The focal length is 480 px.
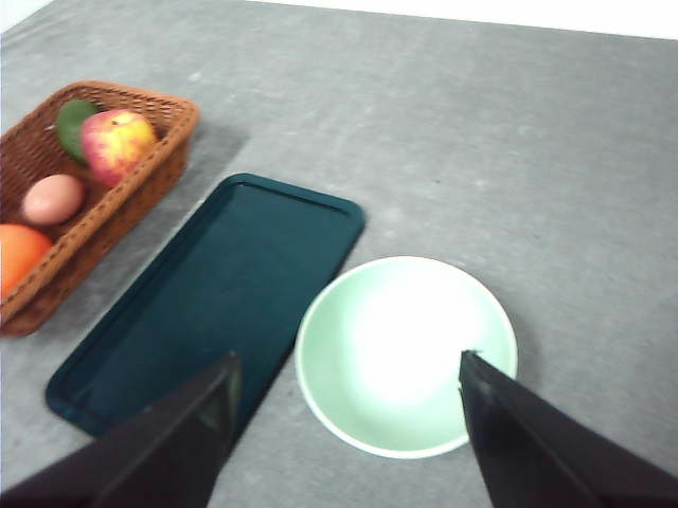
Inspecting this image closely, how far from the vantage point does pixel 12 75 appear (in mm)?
705

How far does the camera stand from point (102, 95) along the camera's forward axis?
52.6cm

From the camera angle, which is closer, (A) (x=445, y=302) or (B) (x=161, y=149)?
(A) (x=445, y=302)

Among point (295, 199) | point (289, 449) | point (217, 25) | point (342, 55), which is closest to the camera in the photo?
point (289, 449)

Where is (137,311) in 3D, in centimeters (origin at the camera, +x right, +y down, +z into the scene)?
(-17.9, 5.0, 40.9)

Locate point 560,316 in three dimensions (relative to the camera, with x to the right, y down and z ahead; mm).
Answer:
(158, 48, 357)

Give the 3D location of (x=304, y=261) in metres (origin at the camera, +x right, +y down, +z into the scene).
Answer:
(-0.038, 0.008, 0.417)

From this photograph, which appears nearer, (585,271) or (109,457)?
(109,457)

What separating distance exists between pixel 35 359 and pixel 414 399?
31.2cm

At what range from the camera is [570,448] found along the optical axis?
0.079m

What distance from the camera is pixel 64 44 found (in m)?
0.741

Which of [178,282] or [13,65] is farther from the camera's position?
[13,65]

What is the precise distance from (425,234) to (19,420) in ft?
1.164

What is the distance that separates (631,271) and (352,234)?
0.224 meters

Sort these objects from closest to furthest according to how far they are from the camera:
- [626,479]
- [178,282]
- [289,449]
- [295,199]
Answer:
[626,479] → [289,449] → [178,282] → [295,199]

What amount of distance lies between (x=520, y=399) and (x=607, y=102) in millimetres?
493

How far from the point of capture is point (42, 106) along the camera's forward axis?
0.513 meters

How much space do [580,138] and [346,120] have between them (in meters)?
0.239

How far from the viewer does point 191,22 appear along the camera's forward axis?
72.7 cm

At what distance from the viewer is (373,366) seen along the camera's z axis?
355 mm

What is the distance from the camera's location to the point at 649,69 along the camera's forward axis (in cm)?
51.5

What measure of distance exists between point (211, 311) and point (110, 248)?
13.6 centimetres

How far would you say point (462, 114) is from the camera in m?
0.512
